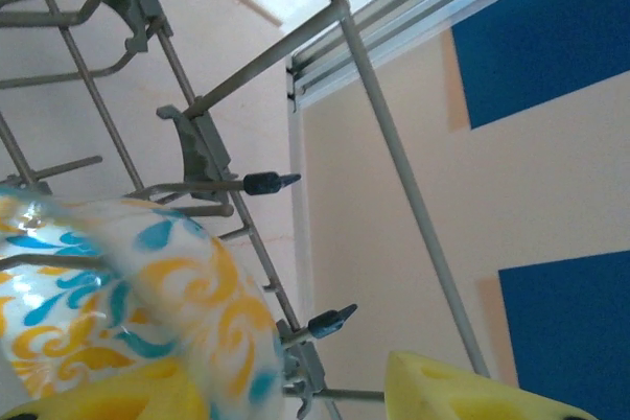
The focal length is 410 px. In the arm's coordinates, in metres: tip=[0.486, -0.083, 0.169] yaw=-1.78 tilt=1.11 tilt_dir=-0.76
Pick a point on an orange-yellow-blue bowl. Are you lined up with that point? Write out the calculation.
Orange-yellow-blue bowl: pixel (119, 309)
Where the gripper would land if lowered straight down: (268, 373)
Gap right in the picture: about -0.002 m
Gap up in the picture: about 0.026 m
Picture right, in the arm's axes = (cos(yaw), sin(yaw)) = (cos(-1.78), sin(-1.78)) = (-0.208, -0.978)
Picture up, in the arm's axes = (-sin(yaw), cos(yaw)) = (0.978, -0.208)
Move = gap right * picture right + gap up * picture up = -0.002 * (-0.208, -0.978) + 0.026 * (0.978, -0.208) = (0.026, -0.003) m
Target = tip + move = (0.486, -0.083) + (0.026, -0.003) = (0.512, -0.086) m
Length of the move = sqrt(0.026^2 + (-0.003)^2) = 0.026 m
Lined up (within 0.02 m)? 0.026 >= 0.02, so no
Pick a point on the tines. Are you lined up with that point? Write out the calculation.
Tines: pixel (276, 180)
Where the gripper would land if lowered straight down: (268, 373)
Gap right in the picture: about 0.023 m
Gap up in the picture: about 0.071 m
Picture right, in the arm's axes = (cos(yaw), sin(yaw)) = (cos(-1.78), sin(-1.78)) = (-0.208, -0.978)
Picture up, in the arm's axes = (-sin(yaw), cos(yaw)) = (0.978, -0.208)
Move = gap right * picture right + gap up * picture up = 0.023 * (-0.208, -0.978) + 0.071 * (0.978, -0.208) = (0.065, -0.037) m
Target = tip + move = (0.486, -0.083) + (0.065, -0.037) = (0.551, -0.120) m
Length of the move = sqrt(0.065^2 + (-0.037)^2) = 0.075 m
Lined up (within 0.02 m)? 0.075 >= 0.02, so no
